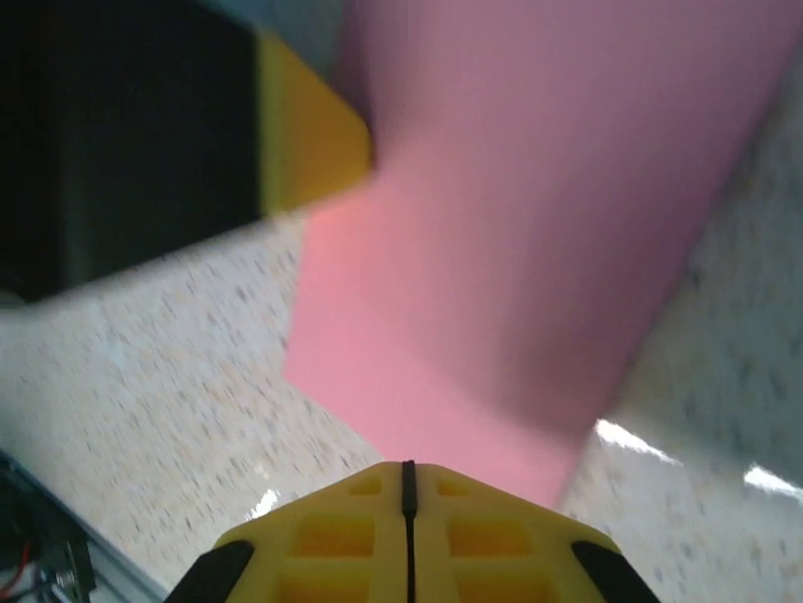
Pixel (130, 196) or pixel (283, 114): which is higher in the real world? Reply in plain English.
The one that's higher is pixel (130, 196).

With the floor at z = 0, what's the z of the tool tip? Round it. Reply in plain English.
The tool tip's height over the floor is 4 centimeters.

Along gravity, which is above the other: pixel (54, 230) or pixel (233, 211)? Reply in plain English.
Of pixel (54, 230) and pixel (233, 211), pixel (54, 230) is higher.

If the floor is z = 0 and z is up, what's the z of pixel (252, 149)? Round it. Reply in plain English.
Pixel (252, 149) is 4 centimeters above the floor.

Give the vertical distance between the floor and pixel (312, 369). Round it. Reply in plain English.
Measured up from the floor, pixel (312, 369) is at 0 centimeters.

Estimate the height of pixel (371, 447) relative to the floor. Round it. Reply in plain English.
Relative to the floor, the height of pixel (371, 447) is 0 centimeters.

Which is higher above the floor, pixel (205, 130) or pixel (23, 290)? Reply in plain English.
Of pixel (205, 130) and pixel (23, 290), pixel (23, 290) is higher.

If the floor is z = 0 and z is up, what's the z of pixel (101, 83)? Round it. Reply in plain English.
Measured up from the floor, pixel (101, 83) is at 6 centimeters.

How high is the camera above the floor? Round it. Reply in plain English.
The camera is 10 centimeters above the floor.

